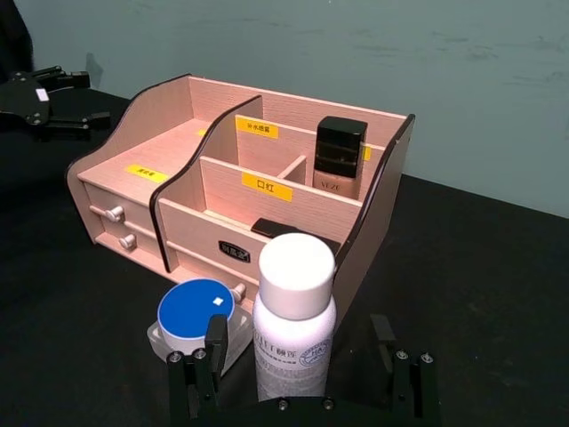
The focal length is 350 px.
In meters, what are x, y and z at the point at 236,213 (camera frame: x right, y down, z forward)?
(-0.044, -0.001, 0.338)

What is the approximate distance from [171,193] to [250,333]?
137 mm

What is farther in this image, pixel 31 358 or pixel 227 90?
pixel 227 90

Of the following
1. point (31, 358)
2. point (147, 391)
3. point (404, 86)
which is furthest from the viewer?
point (404, 86)

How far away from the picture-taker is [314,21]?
485 millimetres

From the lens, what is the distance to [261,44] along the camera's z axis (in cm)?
54.4

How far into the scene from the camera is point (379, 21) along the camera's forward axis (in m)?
0.443

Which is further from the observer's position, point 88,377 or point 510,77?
point 510,77

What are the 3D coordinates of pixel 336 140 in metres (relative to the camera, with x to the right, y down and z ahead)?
(0.043, -0.059, 0.280)

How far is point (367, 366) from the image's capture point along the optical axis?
0.886 feet

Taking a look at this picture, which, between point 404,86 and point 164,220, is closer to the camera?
point 164,220

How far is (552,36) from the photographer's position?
0.366 metres

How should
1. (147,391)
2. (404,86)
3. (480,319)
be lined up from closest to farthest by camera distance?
1. (147,391)
2. (480,319)
3. (404,86)

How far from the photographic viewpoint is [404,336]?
293 millimetres

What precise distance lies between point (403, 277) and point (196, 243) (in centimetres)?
20.4

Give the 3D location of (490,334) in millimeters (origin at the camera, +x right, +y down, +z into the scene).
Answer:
(177, 103, 296)

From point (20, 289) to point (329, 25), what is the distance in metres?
0.479

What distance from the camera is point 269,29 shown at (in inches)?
20.69

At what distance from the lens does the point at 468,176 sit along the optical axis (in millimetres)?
484

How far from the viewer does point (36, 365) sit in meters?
0.271

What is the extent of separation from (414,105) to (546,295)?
0.276 m

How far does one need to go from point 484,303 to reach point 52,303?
1.304ft

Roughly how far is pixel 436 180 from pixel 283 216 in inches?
12.04
